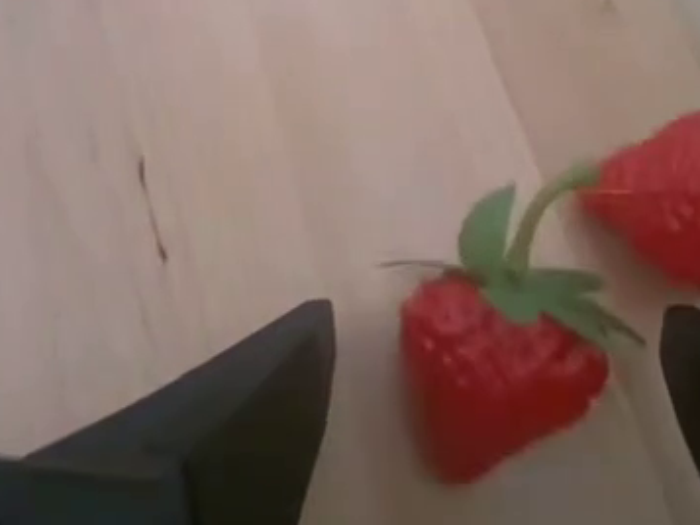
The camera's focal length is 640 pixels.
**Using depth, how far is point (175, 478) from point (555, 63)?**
~11.5 cm

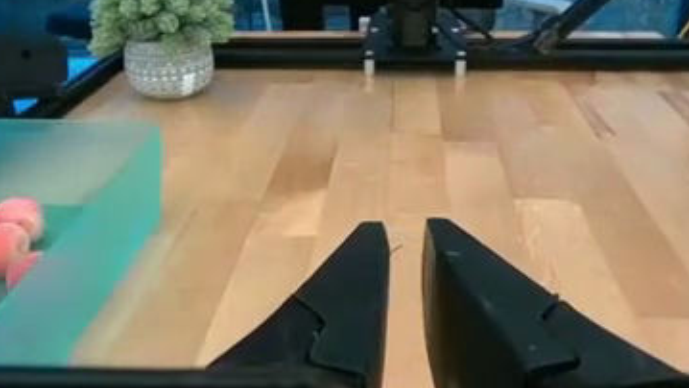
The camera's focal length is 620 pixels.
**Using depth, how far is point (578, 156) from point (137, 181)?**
~35.8 cm

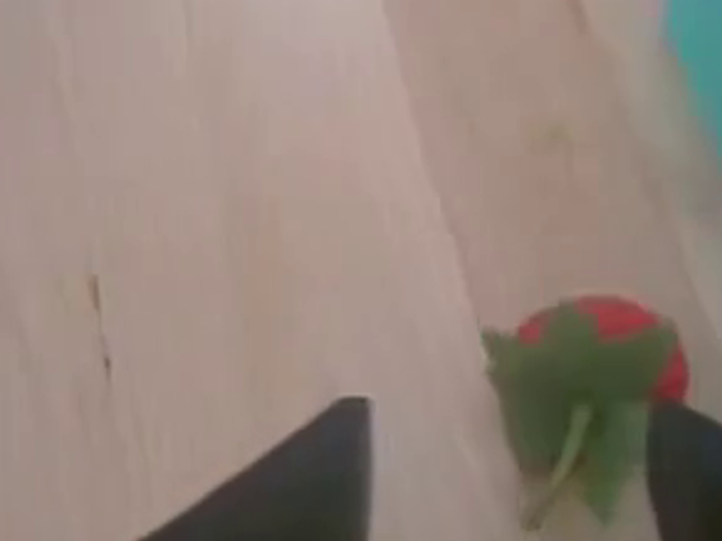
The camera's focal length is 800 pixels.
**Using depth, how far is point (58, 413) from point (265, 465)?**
~9.2 cm

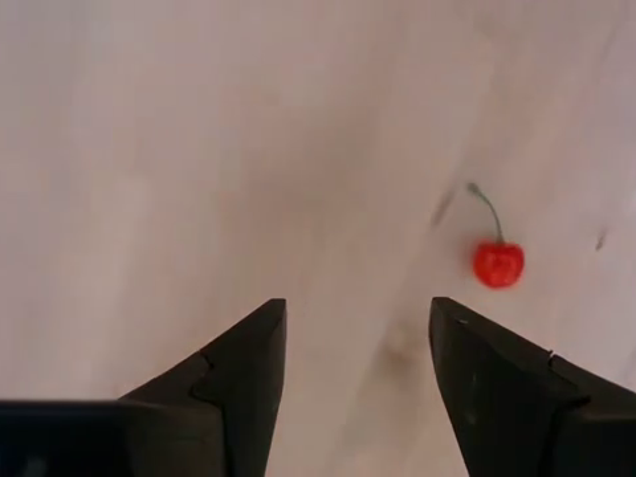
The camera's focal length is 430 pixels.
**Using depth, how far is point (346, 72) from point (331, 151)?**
~3.9 cm

